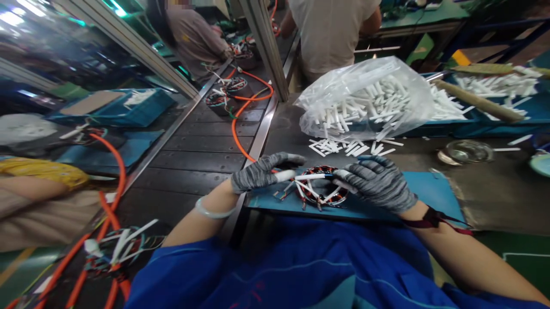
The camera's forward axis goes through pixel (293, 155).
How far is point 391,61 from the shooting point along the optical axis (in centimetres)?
26.4

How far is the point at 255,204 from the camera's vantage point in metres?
0.386

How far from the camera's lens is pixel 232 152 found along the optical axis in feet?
1.729

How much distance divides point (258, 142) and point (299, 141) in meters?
0.166

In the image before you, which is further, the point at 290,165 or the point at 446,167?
the point at 446,167

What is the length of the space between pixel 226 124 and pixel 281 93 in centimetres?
30.7

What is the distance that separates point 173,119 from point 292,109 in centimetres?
67.5

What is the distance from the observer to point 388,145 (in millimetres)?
438

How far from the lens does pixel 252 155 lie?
497 millimetres

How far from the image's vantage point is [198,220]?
24.7 cm

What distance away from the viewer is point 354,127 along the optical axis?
0.398 metres

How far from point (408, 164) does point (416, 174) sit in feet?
0.132

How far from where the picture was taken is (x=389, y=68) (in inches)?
10.06

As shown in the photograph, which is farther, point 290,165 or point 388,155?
point 388,155

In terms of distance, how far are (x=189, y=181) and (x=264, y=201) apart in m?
0.330

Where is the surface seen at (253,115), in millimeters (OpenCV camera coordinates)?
(-191, -249, 635)

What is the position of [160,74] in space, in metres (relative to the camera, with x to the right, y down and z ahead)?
(-0.639, -0.509, 0.642)

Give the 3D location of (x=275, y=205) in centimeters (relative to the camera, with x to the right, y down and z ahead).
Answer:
(-5.1, 18.5, 37.7)

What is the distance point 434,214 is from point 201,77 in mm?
1908

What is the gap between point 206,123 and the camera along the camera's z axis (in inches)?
26.26
